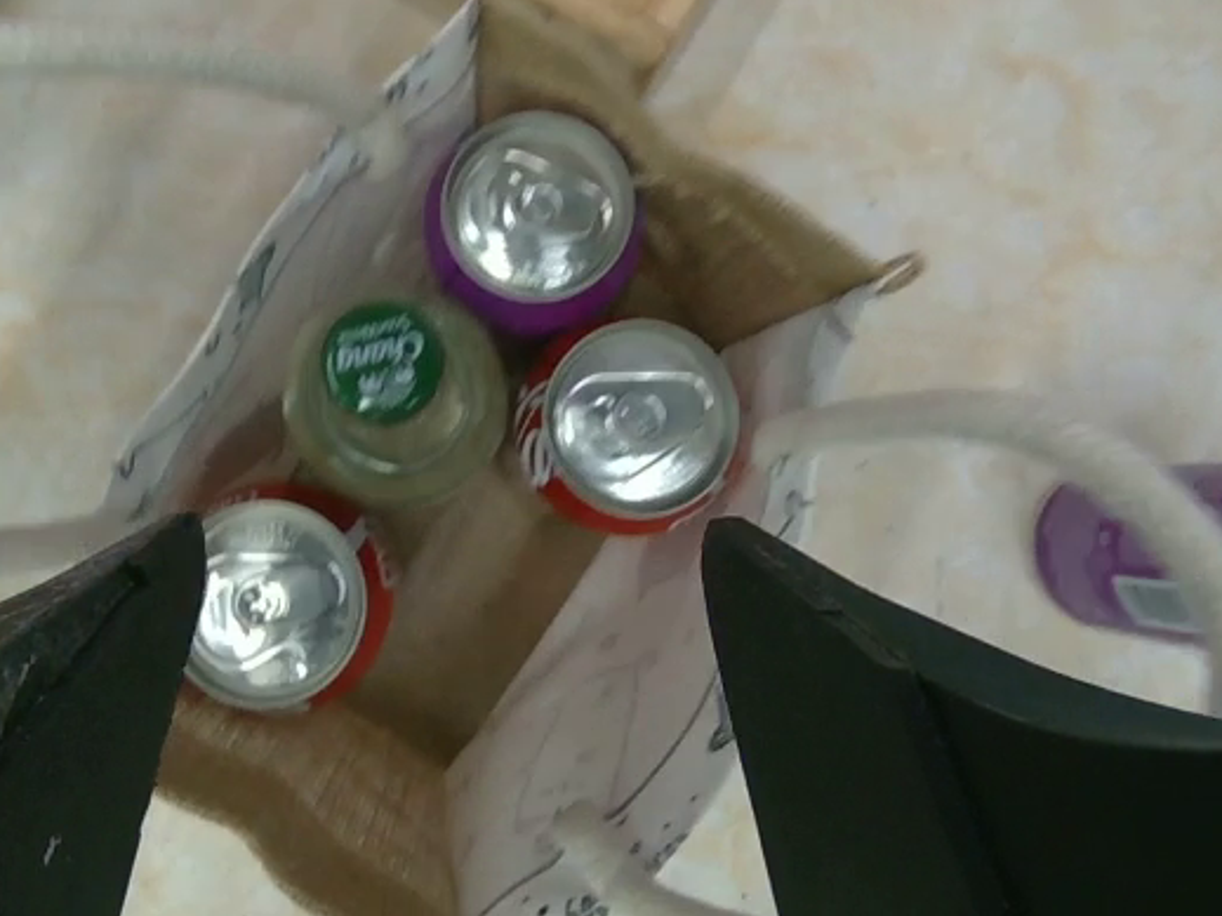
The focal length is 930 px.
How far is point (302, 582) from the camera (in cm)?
24.3
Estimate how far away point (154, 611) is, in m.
0.124
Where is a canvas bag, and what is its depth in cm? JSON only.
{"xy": [533, 742], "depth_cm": 29.4}
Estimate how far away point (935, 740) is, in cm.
7.6
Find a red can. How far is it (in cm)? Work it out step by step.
Position in the image: (297, 608)
Endpoints: (280, 709), (308, 489)
Span in the image = sqrt((308 - 280)**2 + (709 - 489)**2) = 222 px
Actual span ~ 5.8 cm
Distance from the camera = focal length * actual span / span in the image = 930 * 5.8 / 222 = 24.3 cm
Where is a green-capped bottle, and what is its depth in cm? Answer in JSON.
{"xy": [396, 396], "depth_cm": 19.7}
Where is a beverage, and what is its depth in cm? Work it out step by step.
Position in the image: (533, 215)
Endpoints: (455, 153), (621, 292)
Span in the image = sqrt((621 - 455)**2 + (292 - 153)**2) = 217 px
Actual span ~ 6.2 cm
Distance from the camera = focal length * actual span / span in the image = 930 * 6.2 / 217 = 26.6 cm
